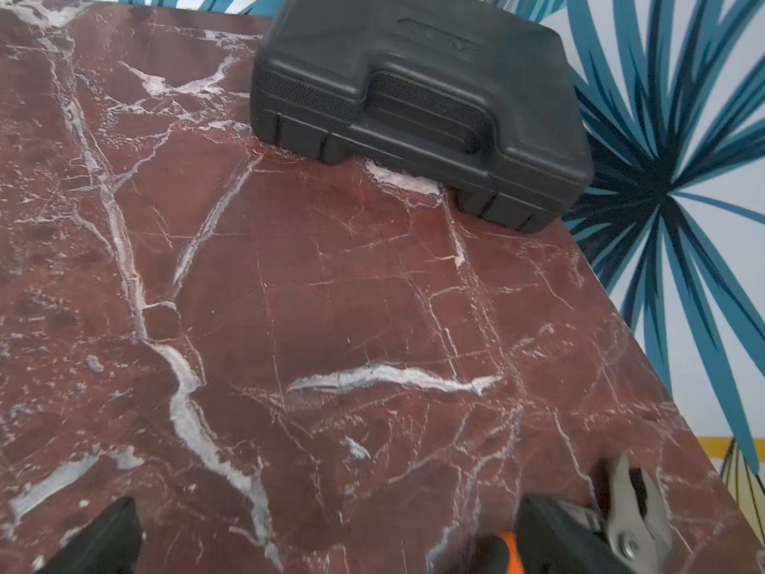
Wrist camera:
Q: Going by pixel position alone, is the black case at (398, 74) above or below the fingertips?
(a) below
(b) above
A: (b)
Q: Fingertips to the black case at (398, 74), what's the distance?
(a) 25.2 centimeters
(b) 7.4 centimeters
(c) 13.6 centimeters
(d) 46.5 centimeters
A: (a)
